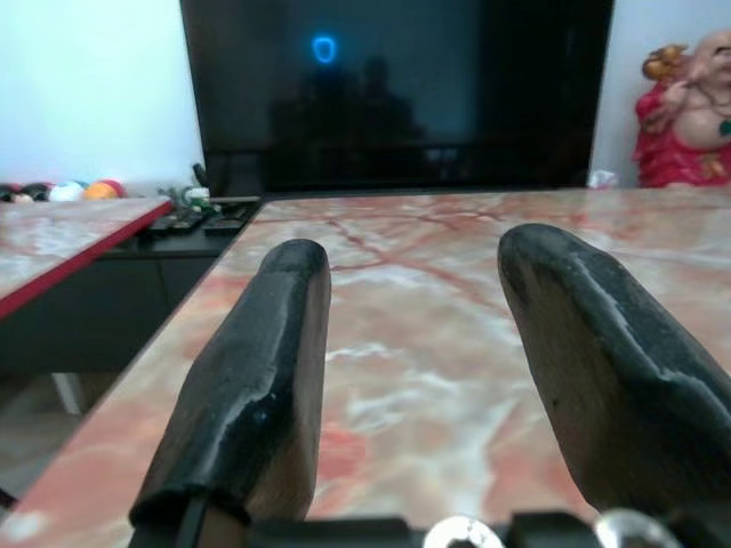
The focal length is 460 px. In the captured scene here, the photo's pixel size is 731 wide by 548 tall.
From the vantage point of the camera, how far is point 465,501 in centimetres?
22.4

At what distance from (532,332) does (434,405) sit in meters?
0.22

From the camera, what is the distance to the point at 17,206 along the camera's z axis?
33.14 inches

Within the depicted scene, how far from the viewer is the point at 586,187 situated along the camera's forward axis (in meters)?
1.27

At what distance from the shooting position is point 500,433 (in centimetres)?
26.6

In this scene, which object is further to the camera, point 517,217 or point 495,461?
point 517,217

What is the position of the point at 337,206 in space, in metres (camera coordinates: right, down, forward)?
(-0.049, -0.108, 0.796)

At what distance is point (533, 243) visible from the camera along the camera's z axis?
0.09 metres

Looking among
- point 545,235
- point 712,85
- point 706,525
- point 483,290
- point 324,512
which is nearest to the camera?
point 706,525

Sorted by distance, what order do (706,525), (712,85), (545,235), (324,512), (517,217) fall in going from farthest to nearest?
(712,85), (517,217), (324,512), (545,235), (706,525)

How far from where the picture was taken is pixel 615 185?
1.25 m

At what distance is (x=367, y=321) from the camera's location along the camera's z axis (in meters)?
0.40

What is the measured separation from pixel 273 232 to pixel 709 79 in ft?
3.78

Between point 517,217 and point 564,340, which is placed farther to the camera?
point 517,217

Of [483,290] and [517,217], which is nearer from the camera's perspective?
[483,290]

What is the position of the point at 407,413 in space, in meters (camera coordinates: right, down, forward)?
(0.025, 0.089, 0.285)

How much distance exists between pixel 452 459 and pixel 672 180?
1220 millimetres

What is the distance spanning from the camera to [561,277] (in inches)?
2.90

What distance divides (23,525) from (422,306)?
1.010ft

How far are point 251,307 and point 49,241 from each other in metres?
0.70

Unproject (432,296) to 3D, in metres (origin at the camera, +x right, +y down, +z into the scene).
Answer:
(0.063, 0.026, 0.440)

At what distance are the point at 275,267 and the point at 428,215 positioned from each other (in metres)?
0.65

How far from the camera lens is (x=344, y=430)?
0.27 metres
